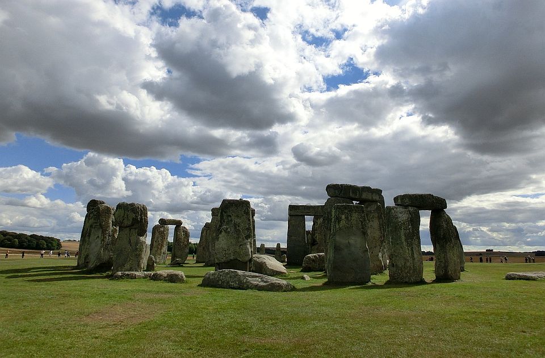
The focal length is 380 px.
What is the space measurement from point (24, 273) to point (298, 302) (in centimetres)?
1306

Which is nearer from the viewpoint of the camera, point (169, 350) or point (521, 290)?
point (169, 350)

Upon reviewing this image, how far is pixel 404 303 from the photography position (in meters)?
9.25

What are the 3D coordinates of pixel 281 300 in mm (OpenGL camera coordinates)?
(243, -3142, -9727)

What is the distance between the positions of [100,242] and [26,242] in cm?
3568

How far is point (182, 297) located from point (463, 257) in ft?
55.7

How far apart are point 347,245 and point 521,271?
11.5 meters

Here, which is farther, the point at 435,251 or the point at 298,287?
the point at 435,251

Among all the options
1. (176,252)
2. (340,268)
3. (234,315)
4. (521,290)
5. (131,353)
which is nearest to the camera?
(131,353)

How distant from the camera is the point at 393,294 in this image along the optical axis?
35.8 ft

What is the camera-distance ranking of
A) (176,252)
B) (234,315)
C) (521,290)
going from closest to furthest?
1. (234,315)
2. (521,290)
3. (176,252)

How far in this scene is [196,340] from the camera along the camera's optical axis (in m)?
6.26

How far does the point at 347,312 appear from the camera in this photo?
323 inches

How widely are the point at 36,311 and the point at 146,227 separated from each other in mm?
8606

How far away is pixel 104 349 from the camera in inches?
231

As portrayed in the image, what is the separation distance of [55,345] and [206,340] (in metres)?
2.34

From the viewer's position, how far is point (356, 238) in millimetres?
13891

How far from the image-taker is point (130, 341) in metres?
6.21

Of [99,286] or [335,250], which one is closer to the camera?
[99,286]

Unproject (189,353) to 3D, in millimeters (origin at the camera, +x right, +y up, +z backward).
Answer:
(-1262, -2668, -5734)

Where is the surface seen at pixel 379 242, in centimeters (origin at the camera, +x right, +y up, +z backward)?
(556, -329, -1948)

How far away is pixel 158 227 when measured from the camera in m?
27.5

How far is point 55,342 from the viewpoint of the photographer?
6.02 m
